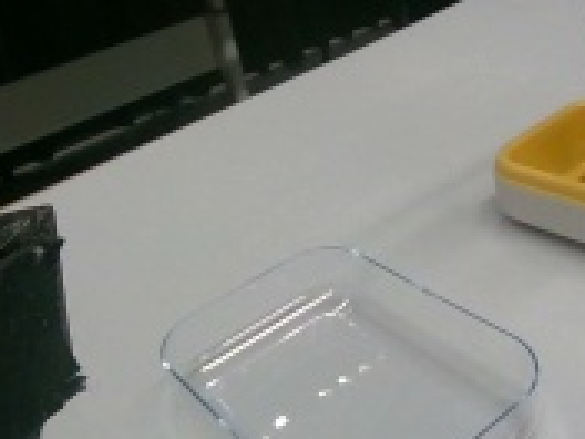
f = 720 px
- What's the z-distance of the surface at (x=207, y=124) from the camera? In metres, please.
- roughly 0.564 m
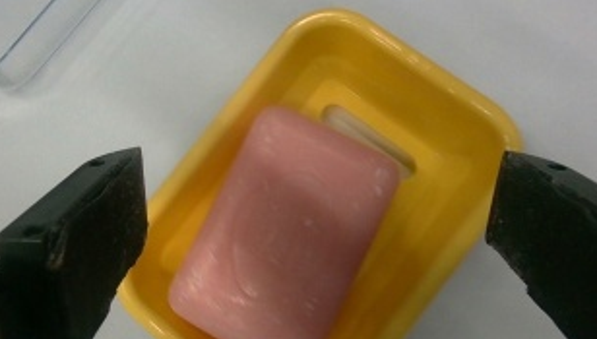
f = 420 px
- What's the z-distance of the surface at (x=336, y=33) from the camera? In metres, please.
- roughly 0.150 m
